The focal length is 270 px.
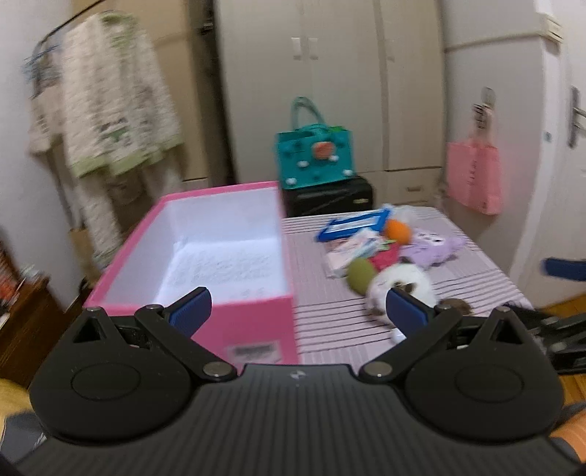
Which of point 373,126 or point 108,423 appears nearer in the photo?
point 108,423

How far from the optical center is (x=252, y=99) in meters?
1.054

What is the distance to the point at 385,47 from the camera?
997mm

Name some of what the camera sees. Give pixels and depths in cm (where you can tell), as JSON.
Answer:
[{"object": "green ball", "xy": [360, 275], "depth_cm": 35.5}, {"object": "blue-framed board", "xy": [353, 224]}, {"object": "pink box", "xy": [205, 256], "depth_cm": 46.3}, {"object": "black case", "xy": [329, 196], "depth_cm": 105.4}, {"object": "striped tablecloth", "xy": [329, 319], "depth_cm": 32.5}]

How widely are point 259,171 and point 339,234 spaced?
0.820 metres

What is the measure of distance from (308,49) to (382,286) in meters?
1.071

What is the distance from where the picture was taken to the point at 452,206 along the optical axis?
122.0 centimetres

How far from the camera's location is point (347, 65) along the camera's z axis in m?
1.029

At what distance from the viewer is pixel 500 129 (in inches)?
31.15

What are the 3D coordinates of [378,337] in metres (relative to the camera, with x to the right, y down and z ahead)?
(0.096, 0.130, 0.289)

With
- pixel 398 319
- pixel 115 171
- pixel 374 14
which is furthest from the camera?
pixel 374 14

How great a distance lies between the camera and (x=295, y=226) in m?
0.546

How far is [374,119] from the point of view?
1157mm

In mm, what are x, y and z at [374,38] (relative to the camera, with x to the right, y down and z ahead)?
(348, -836, 976)

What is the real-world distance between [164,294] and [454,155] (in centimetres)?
119.9

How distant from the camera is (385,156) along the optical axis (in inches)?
48.96

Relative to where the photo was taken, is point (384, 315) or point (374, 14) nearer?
point (384, 315)

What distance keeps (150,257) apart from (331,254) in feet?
0.902
